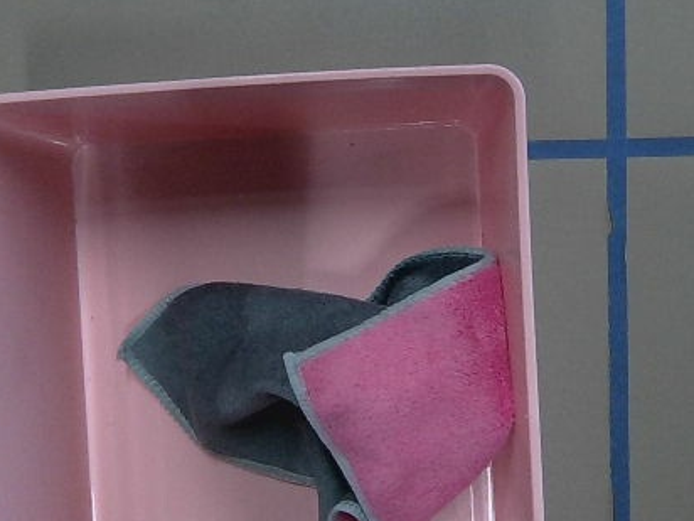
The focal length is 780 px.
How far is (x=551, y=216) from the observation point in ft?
1.367

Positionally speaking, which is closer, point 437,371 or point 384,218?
point 437,371

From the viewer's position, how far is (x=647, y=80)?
0.410 m

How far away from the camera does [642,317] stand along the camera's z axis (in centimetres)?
41.6

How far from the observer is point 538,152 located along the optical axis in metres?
0.415

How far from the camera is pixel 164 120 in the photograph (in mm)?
378

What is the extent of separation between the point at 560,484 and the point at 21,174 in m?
0.322

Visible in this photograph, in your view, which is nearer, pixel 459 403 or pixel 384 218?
pixel 459 403

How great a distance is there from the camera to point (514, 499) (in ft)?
1.186

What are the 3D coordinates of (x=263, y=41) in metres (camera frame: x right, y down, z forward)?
(-0.045, -0.120, 0.422)

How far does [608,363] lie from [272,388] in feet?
0.596

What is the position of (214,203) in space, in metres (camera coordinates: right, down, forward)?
(-0.072, -0.031, 0.426)

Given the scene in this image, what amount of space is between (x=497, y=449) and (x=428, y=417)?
3.5cm

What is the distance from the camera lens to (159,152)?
42.6 centimetres

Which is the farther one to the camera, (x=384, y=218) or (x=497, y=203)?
(x=384, y=218)

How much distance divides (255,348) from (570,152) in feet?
0.643

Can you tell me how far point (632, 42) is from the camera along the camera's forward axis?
1.344 ft

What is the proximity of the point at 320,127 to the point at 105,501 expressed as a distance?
0.780ft

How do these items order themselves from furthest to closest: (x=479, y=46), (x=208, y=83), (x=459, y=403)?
(x=479, y=46), (x=459, y=403), (x=208, y=83)

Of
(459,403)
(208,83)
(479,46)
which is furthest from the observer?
(479,46)

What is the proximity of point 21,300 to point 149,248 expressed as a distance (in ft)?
0.246

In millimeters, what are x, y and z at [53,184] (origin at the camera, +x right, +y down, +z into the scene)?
(-154, -40, 412)

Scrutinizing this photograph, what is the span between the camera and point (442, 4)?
1.361 ft
